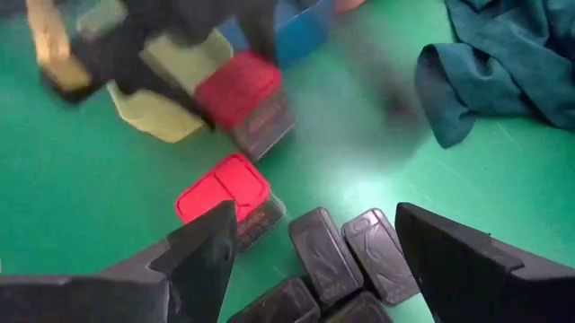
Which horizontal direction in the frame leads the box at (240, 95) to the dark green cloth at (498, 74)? right
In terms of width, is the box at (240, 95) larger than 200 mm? nope
